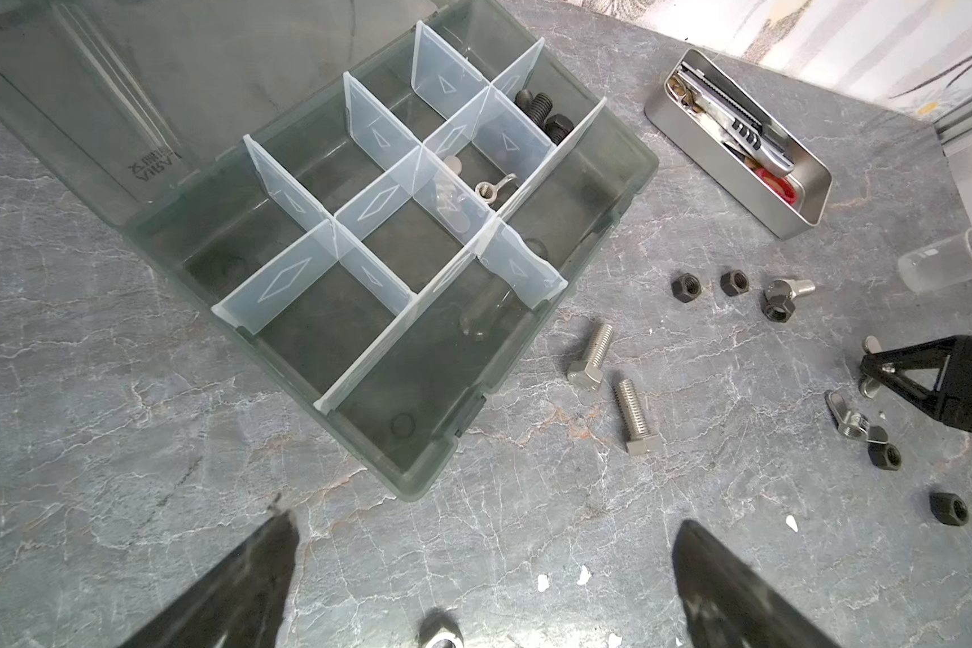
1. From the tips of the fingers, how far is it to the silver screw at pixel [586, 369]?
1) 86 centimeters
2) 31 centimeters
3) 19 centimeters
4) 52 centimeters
3
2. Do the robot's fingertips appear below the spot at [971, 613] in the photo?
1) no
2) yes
1
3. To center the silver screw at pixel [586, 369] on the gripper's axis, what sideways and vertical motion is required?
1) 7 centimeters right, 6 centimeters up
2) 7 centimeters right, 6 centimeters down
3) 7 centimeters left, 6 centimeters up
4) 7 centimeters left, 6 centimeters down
2
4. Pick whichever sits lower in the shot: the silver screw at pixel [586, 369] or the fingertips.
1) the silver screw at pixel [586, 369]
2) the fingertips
2
